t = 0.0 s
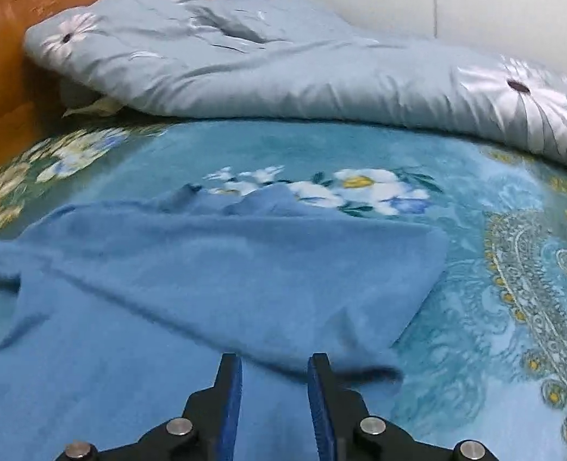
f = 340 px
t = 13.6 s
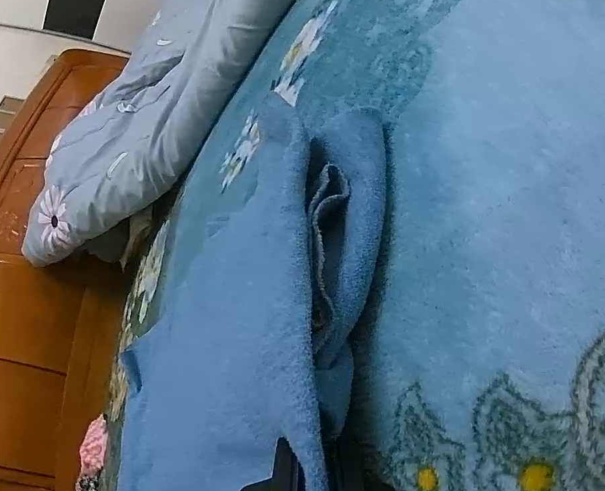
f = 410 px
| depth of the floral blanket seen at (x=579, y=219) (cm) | 7.8 |
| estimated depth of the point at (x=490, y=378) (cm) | 8.5 |
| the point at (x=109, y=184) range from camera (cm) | 75.4 |
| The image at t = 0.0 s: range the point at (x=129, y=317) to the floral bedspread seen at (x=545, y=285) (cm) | 30.9 |
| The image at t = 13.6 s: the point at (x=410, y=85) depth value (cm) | 16.5 |
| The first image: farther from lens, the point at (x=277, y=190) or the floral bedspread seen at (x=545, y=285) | point at (x=277, y=190) |
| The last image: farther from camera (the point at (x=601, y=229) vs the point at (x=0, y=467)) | point at (x=0, y=467) |
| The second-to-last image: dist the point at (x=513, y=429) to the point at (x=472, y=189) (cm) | 24.2 |
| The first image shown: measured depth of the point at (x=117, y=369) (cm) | 17.2 |
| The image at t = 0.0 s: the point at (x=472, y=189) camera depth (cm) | 30.2 |
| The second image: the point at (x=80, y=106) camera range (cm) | 129.4 |
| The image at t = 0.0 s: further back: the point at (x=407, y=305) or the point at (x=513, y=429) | point at (x=407, y=305) |
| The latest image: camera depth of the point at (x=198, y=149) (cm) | 66.2 |
